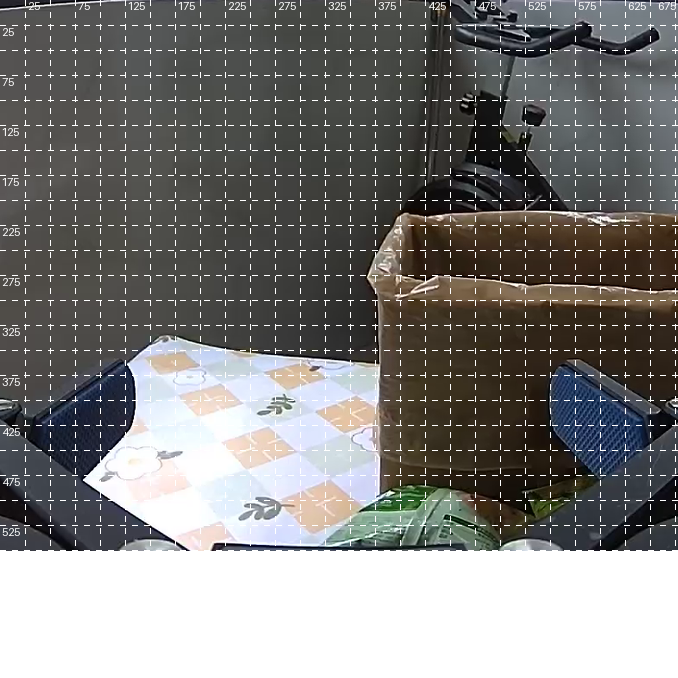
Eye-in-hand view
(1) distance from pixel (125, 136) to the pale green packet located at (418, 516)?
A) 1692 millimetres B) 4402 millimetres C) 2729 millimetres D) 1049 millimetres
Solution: D
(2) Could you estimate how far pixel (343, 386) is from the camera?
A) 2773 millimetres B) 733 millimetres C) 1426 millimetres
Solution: B
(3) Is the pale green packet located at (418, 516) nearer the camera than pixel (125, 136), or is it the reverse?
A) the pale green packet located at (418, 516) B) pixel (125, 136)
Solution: A
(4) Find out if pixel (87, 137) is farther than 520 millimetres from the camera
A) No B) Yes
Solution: B
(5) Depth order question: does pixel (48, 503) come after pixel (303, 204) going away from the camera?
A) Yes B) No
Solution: B
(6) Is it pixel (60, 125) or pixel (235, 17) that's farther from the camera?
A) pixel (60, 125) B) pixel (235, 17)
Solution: B
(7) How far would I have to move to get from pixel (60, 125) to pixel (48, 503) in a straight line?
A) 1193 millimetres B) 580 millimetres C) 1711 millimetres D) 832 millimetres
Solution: A
